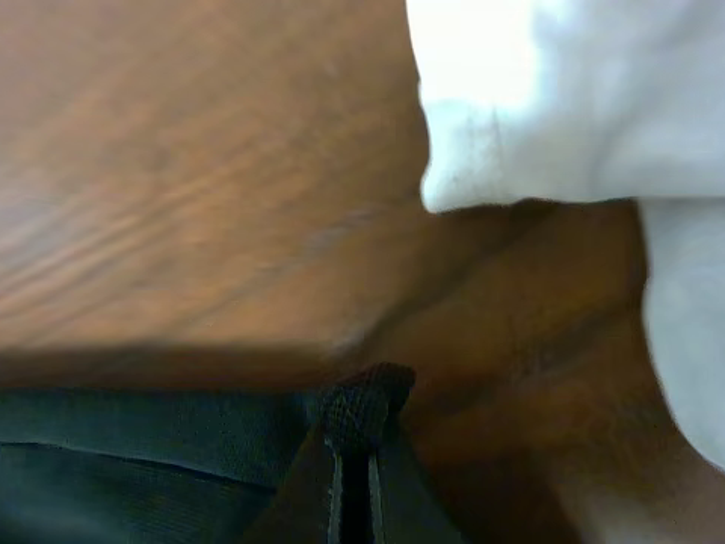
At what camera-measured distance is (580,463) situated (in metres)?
0.100

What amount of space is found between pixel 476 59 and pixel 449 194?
0.028 meters

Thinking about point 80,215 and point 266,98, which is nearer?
point 266,98

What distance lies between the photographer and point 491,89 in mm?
97

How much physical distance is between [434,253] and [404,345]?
2.2cm

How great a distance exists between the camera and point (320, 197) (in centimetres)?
12.2

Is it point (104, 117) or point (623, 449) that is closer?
point (623, 449)

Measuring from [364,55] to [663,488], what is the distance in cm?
11.4

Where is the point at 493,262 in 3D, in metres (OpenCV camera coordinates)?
(0.029, -0.002, 0.107)

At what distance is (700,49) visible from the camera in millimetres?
83

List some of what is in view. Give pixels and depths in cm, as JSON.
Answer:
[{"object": "white garment", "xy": [666, 151], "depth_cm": 8.3}]

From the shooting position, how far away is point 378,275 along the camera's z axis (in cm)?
11.7

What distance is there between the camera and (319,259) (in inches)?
4.80

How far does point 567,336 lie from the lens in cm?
10.2

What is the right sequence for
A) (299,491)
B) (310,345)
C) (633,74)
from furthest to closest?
1. (310,345)
2. (633,74)
3. (299,491)

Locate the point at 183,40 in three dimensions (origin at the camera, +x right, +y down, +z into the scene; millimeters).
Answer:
(-52, -67, 140)

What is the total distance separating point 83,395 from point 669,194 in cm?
15.6

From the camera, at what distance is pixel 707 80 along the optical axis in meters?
0.081
